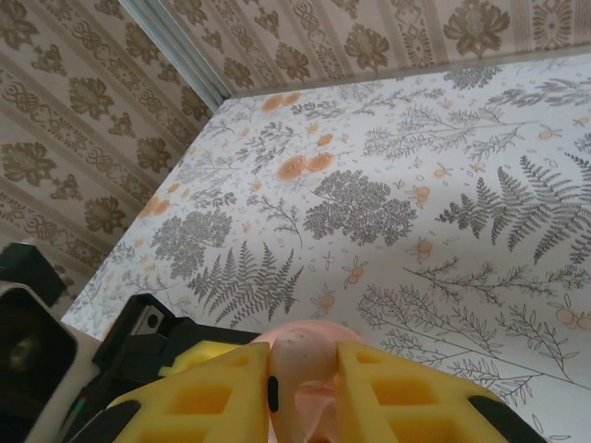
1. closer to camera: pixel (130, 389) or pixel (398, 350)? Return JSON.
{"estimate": "pixel (130, 389)"}
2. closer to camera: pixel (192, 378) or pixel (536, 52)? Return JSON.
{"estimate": "pixel (192, 378)"}
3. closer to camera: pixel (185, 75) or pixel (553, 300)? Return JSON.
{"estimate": "pixel (553, 300)"}
